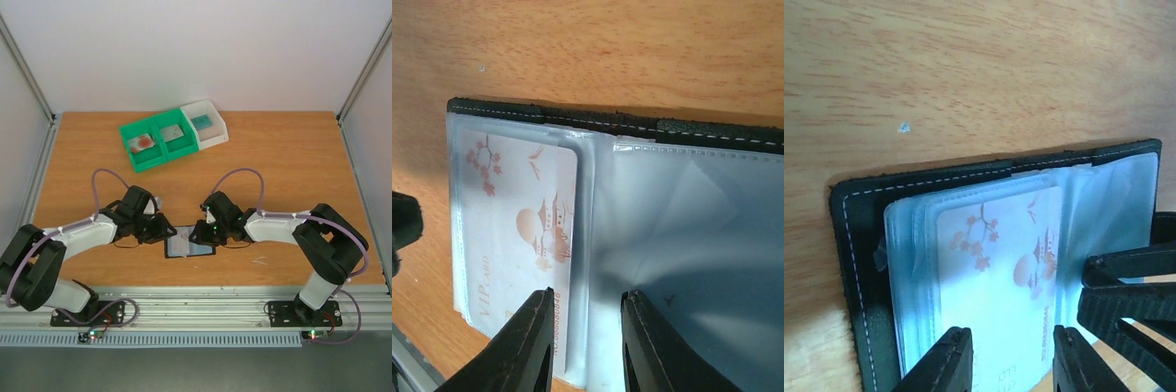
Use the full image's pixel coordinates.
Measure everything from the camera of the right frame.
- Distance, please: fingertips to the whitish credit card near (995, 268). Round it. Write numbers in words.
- three centimetres
